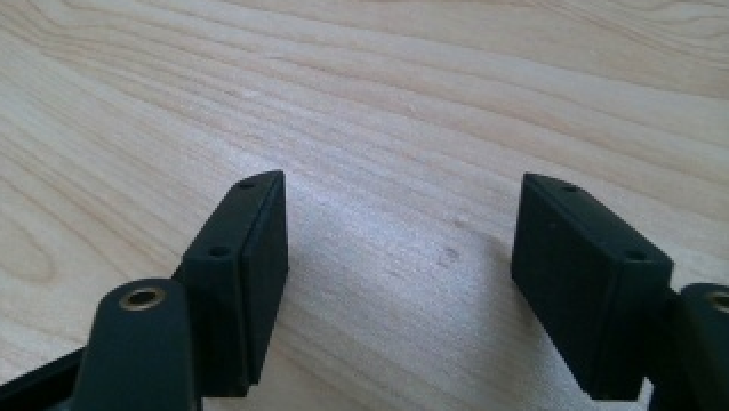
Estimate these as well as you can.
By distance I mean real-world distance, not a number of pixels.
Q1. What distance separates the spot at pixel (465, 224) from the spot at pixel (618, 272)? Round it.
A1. Approximately 5 cm.

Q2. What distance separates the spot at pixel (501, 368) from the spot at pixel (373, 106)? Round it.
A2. Approximately 7 cm.

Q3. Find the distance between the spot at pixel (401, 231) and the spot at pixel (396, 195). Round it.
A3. Approximately 1 cm.

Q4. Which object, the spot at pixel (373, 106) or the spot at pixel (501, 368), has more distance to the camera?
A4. The spot at pixel (373, 106).

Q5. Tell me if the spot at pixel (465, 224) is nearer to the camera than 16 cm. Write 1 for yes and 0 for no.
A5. 1

